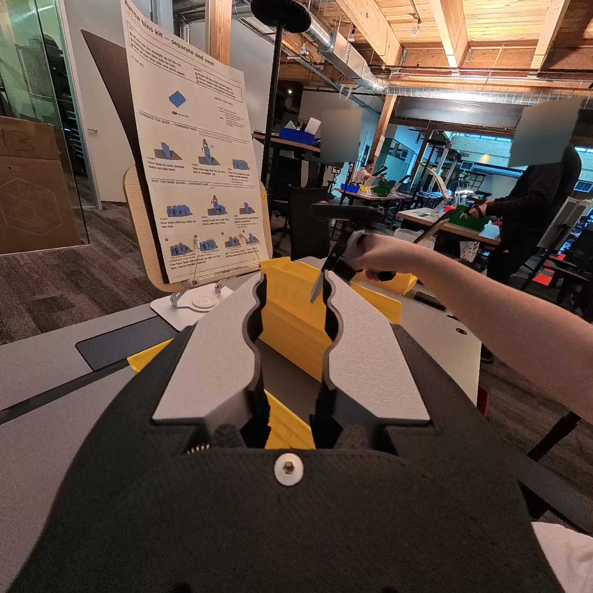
### Is point x=188, y=36 at a shallower depth than point x=307, y=349? (yes/no)
no

### Does point x=10, y=146 lie beyond 0.86 metres of the camera? (yes/no)
yes

### What's the camera's distance to point x=143, y=129, in meters?
0.42 metres

### Can you measure point x=380, y=382 to point x=143, y=129, in meters?
0.54 metres

